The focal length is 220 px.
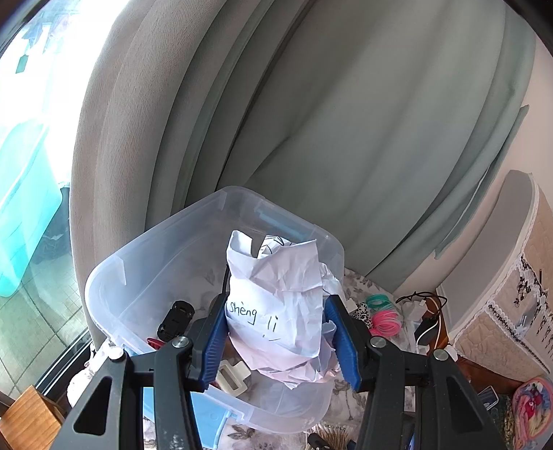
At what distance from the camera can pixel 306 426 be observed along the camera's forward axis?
0.326 ft

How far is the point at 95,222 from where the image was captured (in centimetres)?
19.0

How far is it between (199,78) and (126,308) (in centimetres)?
31.5

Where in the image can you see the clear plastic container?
(132, 268)

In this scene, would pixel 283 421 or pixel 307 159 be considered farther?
pixel 307 159

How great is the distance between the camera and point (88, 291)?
111 mm

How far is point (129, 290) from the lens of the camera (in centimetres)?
16.6

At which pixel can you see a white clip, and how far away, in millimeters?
(230, 375), 228 millimeters

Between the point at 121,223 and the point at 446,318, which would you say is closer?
the point at 121,223

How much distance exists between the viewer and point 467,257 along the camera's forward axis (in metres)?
0.43

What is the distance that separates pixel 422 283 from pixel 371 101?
0.53m

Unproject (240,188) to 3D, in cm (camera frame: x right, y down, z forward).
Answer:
(-5.7, -5.8, 34.4)

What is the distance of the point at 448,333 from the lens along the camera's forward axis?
0.37m

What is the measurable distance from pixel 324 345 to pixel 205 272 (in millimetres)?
330

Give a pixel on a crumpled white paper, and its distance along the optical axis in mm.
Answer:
(277, 280), 88 mm

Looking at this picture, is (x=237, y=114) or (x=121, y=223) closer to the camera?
(x=121, y=223)

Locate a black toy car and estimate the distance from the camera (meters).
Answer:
(176, 315), 0.260 meters

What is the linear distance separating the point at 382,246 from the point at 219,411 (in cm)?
50.4

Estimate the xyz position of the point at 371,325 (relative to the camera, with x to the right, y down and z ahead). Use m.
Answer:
(0.208, 0.215, 0.417)

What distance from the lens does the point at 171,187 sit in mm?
284

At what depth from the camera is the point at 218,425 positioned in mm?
104
